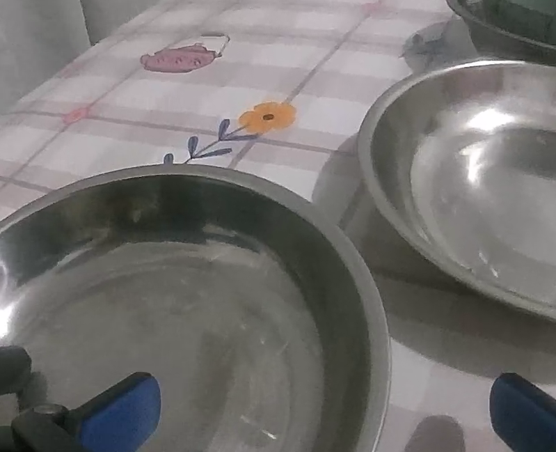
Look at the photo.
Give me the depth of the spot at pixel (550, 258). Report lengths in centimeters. 20.8 cm
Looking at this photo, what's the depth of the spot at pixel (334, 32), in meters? 0.415 m
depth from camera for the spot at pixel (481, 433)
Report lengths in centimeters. 15.7 cm
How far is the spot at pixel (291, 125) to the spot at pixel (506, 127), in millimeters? 127 mm
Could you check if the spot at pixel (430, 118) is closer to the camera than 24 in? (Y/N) Y
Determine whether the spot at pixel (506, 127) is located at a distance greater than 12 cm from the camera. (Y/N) Y
